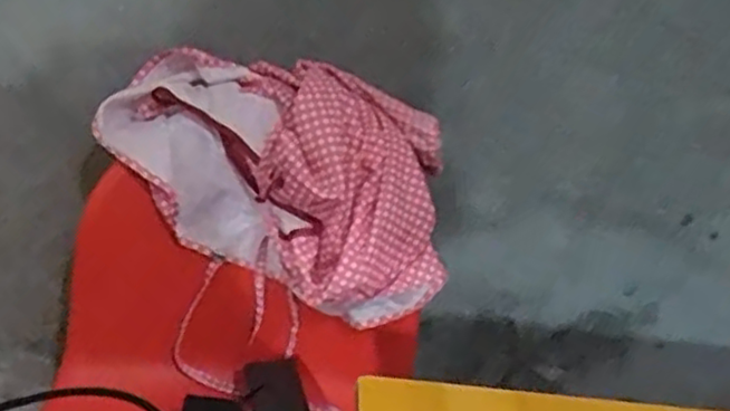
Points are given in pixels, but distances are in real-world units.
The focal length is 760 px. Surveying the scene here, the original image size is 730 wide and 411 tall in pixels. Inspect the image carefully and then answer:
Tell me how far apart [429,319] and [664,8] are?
479mm

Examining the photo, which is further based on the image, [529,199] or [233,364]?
[529,199]

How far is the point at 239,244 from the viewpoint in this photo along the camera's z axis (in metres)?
0.706

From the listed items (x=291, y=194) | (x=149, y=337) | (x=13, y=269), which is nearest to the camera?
(x=291, y=194)

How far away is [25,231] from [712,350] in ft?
2.674

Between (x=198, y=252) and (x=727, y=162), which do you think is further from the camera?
(x=727, y=162)

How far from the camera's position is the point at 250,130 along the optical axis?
66.1 centimetres

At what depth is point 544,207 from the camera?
33.92 inches

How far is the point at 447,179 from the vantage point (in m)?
0.836

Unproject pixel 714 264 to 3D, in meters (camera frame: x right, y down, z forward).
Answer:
(0.419, 0.070, 0.915)

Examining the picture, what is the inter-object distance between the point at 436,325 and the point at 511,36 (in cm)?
38.6

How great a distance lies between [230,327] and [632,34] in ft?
1.490

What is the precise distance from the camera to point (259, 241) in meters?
0.702

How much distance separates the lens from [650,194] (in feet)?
2.831

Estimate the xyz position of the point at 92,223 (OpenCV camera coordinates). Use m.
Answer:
(-0.243, 0.016, 0.681)

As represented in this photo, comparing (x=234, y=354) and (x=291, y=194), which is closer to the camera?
(x=291, y=194)

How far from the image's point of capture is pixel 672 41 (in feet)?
2.190

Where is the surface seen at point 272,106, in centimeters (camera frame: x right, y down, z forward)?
(-8.1, -8.7, 67.4)

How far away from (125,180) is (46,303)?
26.0 centimetres

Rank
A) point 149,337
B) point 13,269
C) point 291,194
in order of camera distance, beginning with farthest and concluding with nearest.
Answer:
point 13,269 > point 149,337 > point 291,194

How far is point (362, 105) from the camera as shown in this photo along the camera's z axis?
2.253ft

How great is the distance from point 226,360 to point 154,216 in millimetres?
161

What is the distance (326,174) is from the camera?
63.2 cm
